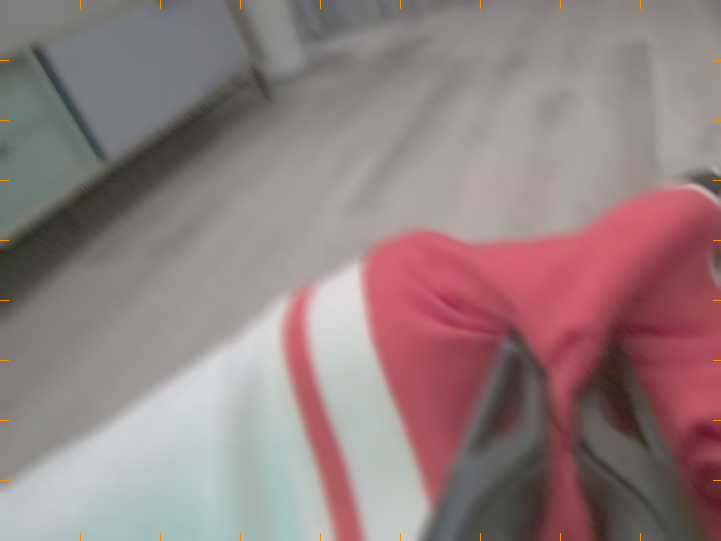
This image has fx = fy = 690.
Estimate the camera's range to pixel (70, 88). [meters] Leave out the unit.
1.98
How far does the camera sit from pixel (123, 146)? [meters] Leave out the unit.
2.13
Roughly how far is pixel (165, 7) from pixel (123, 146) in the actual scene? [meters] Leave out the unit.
0.53
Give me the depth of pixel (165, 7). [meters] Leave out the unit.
2.37
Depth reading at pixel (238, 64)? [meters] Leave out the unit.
2.71
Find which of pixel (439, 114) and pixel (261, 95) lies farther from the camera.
pixel (261, 95)
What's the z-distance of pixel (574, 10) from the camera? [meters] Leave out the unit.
2.57
